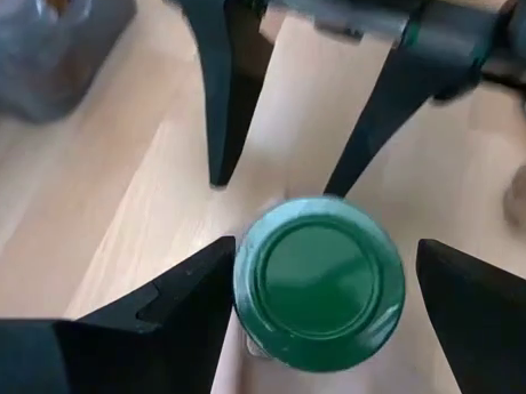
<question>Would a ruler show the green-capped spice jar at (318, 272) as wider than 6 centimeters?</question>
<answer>no</answer>
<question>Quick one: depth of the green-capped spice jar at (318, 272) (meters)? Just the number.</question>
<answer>0.089</answer>
